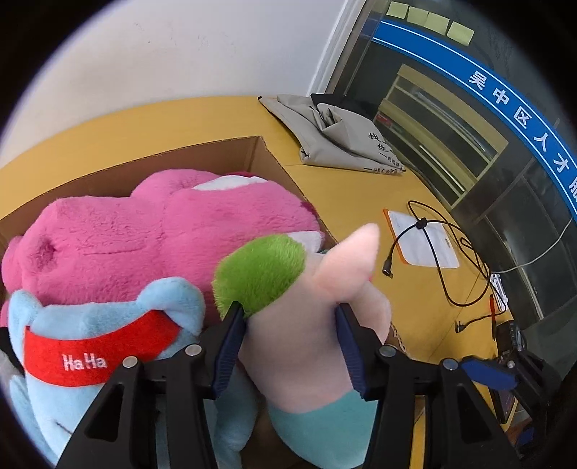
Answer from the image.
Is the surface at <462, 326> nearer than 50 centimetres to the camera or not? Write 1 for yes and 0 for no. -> 1
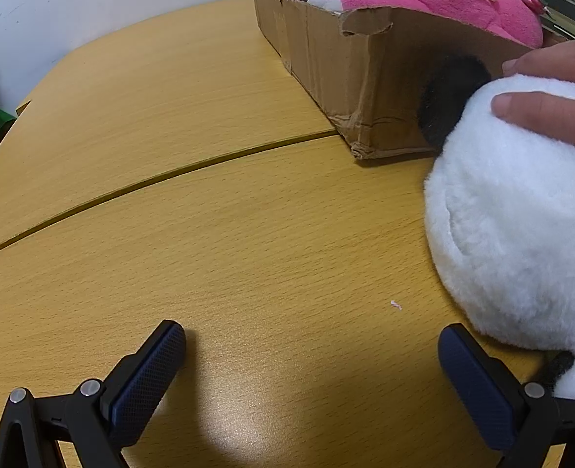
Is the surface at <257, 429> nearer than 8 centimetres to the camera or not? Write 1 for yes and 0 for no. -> 0
